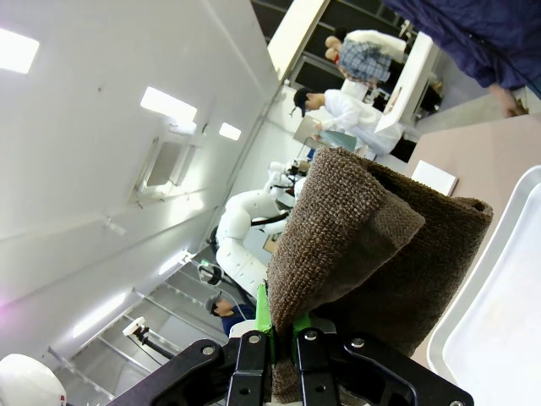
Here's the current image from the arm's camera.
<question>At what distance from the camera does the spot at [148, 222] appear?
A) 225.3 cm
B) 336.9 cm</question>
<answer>B) 336.9 cm</answer>
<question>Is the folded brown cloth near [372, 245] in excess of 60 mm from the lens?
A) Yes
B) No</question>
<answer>A) Yes</answer>
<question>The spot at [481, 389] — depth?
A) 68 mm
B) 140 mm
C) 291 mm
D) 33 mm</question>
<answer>C) 291 mm</answer>
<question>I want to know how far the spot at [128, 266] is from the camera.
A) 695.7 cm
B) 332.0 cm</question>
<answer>B) 332.0 cm</answer>
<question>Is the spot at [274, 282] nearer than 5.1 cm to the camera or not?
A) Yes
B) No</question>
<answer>B) No</answer>
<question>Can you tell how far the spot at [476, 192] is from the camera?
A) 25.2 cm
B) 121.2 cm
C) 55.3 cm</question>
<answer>C) 55.3 cm</answer>
